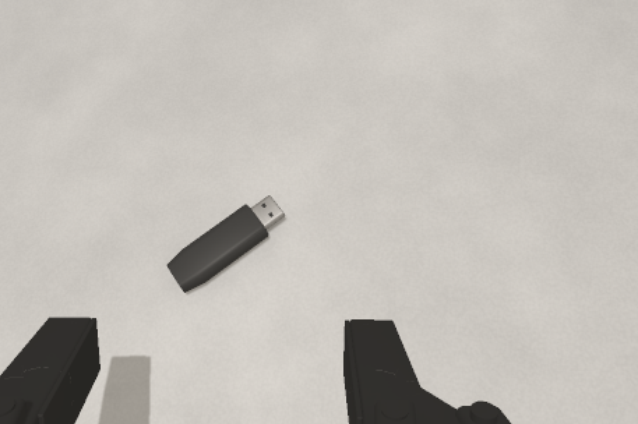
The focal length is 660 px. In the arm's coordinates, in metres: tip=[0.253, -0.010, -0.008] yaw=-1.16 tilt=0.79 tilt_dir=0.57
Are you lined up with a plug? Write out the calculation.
Plug: pixel (224, 243)
Going straight down, the gripper lands at: (251, 370)
Gap right in the picture ≈ -0.008 m
Gap up in the picture ≈ 0.033 m
Picture right, in the arm's axes = (cos(yaw), sin(yaw)) = (cos(-1.16), sin(-1.16)) = (0.399, -0.917)
Picture up, in the arm's axes = (-sin(yaw), cos(yaw)) = (0.917, 0.399)
Move = gap right · picture right + gap up · picture up = -0.008 · (0.399, -0.917) + 0.033 · (0.917, 0.399) = (0.027, 0.021) m
Goal = tip + move = (0.253, -0.010) + (0.027, 0.021) = (0.280, 0.011) m
Length of the move = √(0.027² + 0.021²) = 0.034 m
Lined up (within 0.02 m)? 0.034 ≥ 0.02, so no
